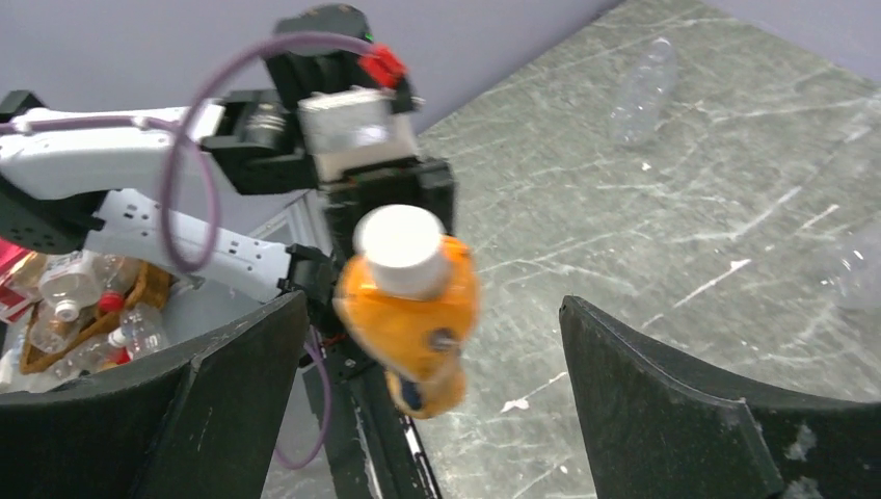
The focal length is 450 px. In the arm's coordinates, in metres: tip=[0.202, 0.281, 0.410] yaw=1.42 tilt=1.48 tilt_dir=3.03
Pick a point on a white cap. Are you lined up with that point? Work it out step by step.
White cap: at (399, 231)
Going straight down, the gripper lands at: (592, 472)
Offset right in the image ≈ -0.014 m
Offset up in the image ≈ 0.032 m
Image right, in the arm's axes = (cos(yaw), sin(yaw)) = (cos(1.42), sin(1.42)) = (0.150, 0.989)
Image up, in the arm's axes = (-sin(yaw), cos(yaw)) = (-0.989, 0.150)
Move = offset right · image right + offset up · image up = -0.014 · (0.150, 0.989) + 0.032 · (-0.989, 0.150) = (-0.034, -0.009) m
New position = tip + move = (0.202, 0.281) + (-0.034, -0.009) = (0.168, 0.272) m
Length of the move = √((-0.034)² + (-0.009)²) = 0.035 m
Lined up (within 0.02 m)? 0.035 ≥ 0.02, so no
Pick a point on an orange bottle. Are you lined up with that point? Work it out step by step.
Orange bottle: at (405, 301)
Going straight down, the gripper lands at: (592, 472)
Offset right in the image ≈ -0.021 m
Offset up in the image ≈ 0.015 m
Image right, in the arm's axes = (cos(yaw), sin(yaw)) = (cos(1.42), sin(1.42)) = (0.150, 0.989)
Image up, in the arm's axes = (-sin(yaw), cos(yaw)) = (-0.989, 0.150)
Move = offset right · image right + offset up · image up = -0.021 · (0.150, 0.989) + 0.015 · (-0.989, 0.150) = (-0.018, -0.019) m
New position = tip + move = (0.202, 0.281) + (-0.018, -0.019) = (0.184, 0.262) m
Length of the move = √((-0.018)² + (-0.019)²) = 0.026 m
Lined up (within 0.02 m)? 0.026 ≥ 0.02, so no
